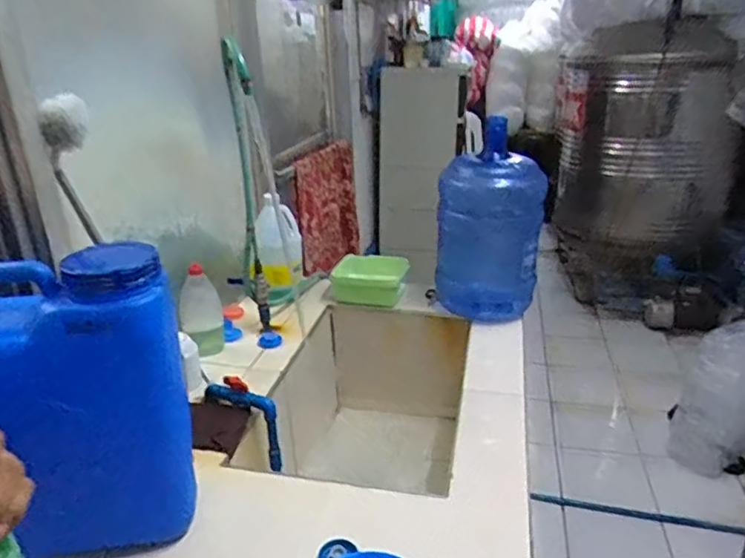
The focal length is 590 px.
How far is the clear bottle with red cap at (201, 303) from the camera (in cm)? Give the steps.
Edge pixels: (195, 261), (206, 356)
Real size ≈ 21.6 cm
Apparent size = √((206 − 195)² + (356 − 261)²) = 96 px
Distance from the camera = focal length × real size / apparent size = 590 × 21.6 / 96 = 132.8 cm
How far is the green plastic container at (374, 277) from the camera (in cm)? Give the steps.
Edge pixels: (329, 276), (403, 284)
Real size ≈ 20.6 cm
Apparent size = √((403 − 329)² + (284 − 276)²) = 74 px
Distance from the camera = focal length × real size / apparent size = 590 × 20.6 / 74 = 164.2 cm
